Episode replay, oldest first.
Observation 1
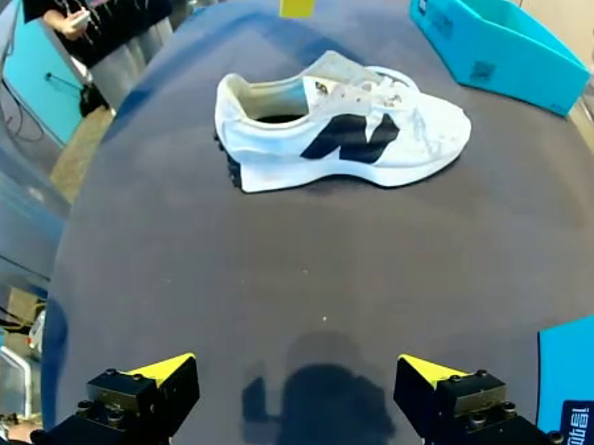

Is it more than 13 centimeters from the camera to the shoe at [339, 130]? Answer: yep
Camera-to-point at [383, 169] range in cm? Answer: 28.0 centimeters
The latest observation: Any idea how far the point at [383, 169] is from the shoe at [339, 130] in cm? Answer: 6.9 centimeters
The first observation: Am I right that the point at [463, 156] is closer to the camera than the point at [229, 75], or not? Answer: nope
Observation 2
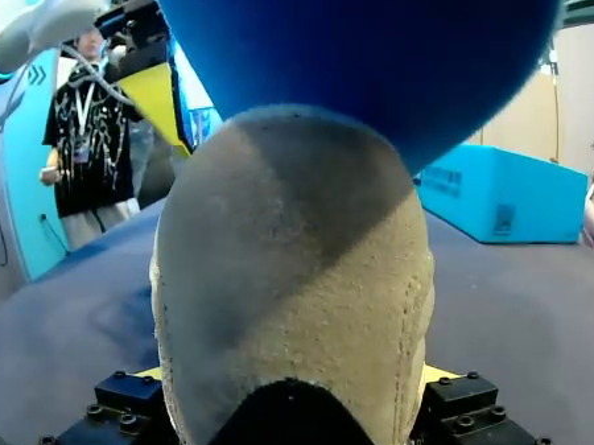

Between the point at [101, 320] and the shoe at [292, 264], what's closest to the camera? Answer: the shoe at [292, 264]
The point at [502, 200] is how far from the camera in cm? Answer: 32.1 centimeters
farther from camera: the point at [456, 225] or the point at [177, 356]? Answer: the point at [456, 225]
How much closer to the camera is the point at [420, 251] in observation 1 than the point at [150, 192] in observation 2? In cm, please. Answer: 194.8 centimeters
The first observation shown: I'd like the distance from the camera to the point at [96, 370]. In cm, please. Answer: 22.8 centimeters
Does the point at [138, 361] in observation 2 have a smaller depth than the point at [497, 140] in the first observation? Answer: yep
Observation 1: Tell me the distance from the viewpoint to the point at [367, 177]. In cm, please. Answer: 29.1 centimeters
